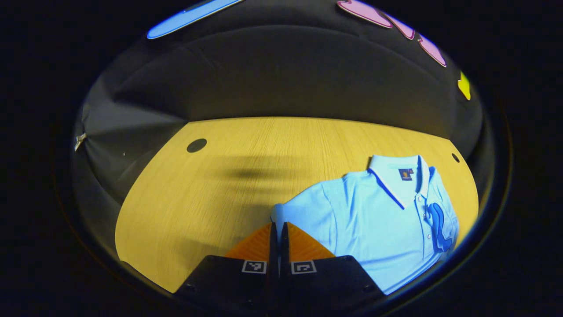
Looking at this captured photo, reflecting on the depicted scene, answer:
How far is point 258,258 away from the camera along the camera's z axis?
0.074 metres

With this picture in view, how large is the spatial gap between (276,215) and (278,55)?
0.288m

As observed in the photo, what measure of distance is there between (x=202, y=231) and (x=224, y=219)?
0.119ft

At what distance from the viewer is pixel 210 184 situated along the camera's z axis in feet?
0.632

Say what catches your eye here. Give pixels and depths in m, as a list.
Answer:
- light blue polo shirt (378, 220): 0.138 m
- wooden table (246, 175): 0.206 m

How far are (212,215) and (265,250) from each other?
0.105 m

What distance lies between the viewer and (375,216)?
144 mm

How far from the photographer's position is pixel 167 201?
165 mm

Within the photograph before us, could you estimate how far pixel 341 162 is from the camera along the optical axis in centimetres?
21.8

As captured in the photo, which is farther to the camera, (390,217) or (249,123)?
(249,123)

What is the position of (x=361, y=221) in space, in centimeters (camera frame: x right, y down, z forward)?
(9.6, 8.4, 14.3)

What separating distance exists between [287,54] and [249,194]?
27.4cm

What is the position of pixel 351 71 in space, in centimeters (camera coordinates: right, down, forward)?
(13.2, -20.2, 20.0)

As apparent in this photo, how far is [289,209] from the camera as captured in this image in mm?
166

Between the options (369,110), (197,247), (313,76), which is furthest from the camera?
(369,110)

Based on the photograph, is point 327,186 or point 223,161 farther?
point 223,161

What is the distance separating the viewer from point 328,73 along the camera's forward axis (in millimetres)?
218

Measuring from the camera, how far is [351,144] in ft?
0.830
